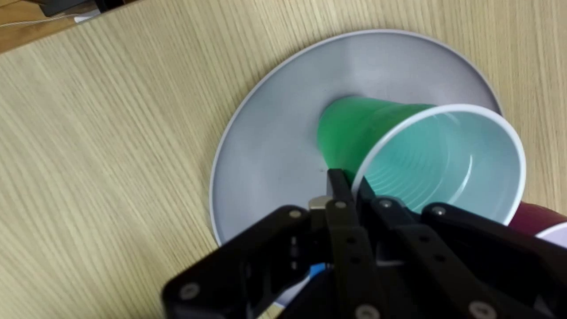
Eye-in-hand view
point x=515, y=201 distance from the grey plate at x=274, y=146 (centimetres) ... 16.2
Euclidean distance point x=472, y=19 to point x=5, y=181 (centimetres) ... 38.0
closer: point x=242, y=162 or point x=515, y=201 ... point x=515, y=201
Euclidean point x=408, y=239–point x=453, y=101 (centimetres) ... 21.6
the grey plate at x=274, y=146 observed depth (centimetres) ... 26.1
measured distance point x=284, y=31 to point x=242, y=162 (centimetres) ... 10.5
